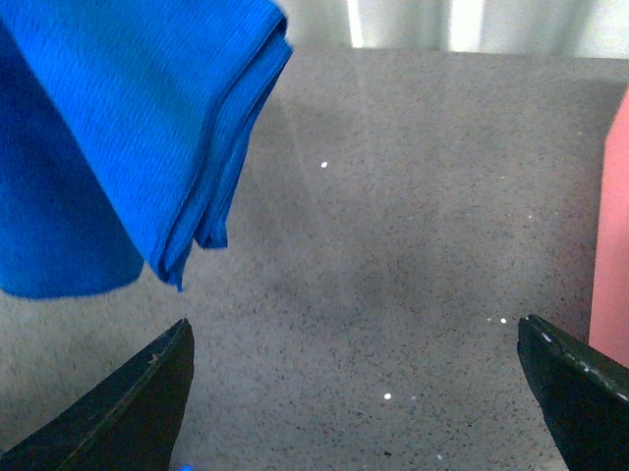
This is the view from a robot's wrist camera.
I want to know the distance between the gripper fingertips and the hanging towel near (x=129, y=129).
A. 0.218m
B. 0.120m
B

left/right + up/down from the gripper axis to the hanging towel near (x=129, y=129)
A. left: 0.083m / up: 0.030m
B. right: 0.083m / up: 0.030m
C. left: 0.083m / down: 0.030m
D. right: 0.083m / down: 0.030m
A

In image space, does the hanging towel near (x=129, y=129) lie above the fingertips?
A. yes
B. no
A

